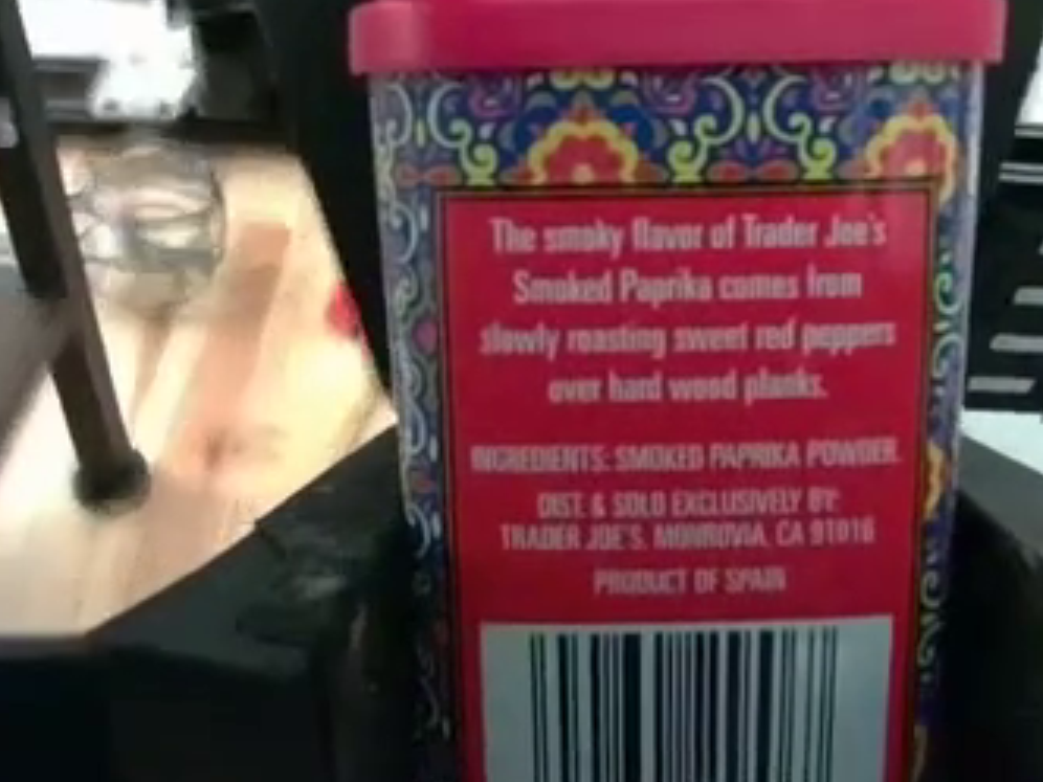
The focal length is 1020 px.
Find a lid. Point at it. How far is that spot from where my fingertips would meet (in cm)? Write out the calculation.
Where the fingertips would meet: at (663, 448), depth ≈ 11.0 cm
Lid: at (648, 10), depth ≈ 6.3 cm
Forward = object depth - fingertip depth = 6.3 - 11.0 = -4.7 cm
Right of the fingertips ≈ -0.5 cm
Down from the fingertips ≈ -3.5 cm
Straight-line distance = √(forward² + right² + down²) = √((-4.7)² + (-0.5)² + (-3.5)²) = 5.9 cm
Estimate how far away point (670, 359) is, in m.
0.069
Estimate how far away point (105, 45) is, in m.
0.655
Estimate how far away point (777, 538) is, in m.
0.071
